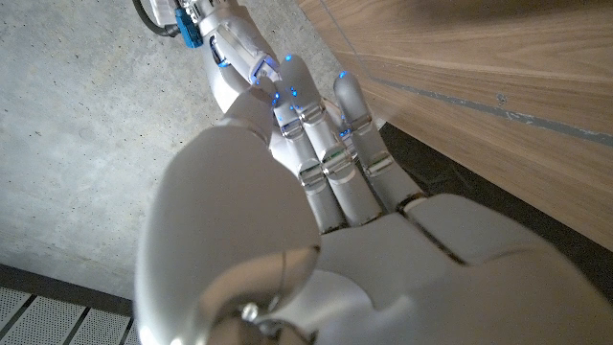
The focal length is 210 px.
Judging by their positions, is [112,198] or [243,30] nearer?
[243,30]

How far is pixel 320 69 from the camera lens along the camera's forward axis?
83.4 centimetres

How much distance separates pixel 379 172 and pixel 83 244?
134.7 cm

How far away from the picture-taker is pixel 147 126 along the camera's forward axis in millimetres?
799

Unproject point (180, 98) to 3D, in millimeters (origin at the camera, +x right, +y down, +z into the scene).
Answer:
(-444, -268, 779)

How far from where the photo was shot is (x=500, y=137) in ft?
1.187

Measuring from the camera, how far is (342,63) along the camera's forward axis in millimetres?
811

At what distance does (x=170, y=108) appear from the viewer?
0.786m

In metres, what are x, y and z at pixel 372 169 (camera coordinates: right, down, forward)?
(0.040, -0.005, 0.121)

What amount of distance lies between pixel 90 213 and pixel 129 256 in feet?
0.841

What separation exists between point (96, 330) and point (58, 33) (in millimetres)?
1115

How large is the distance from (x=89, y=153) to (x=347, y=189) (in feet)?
3.520

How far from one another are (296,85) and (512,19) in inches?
9.89

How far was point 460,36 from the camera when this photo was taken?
11.03 inches

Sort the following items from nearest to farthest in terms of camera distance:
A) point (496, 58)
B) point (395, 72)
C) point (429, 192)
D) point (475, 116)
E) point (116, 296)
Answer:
point (496, 58), point (475, 116), point (395, 72), point (429, 192), point (116, 296)

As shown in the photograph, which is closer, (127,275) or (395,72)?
(395,72)

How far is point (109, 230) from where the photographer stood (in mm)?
951

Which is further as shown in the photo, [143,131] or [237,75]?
[143,131]

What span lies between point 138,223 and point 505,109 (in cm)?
125.6

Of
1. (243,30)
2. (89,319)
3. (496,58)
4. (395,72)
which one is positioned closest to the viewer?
(243,30)

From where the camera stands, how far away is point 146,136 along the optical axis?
2.662 feet

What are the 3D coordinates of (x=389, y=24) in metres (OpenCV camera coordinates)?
(0.158, -0.255, 0.386)

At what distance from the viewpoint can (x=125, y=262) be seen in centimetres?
104.1
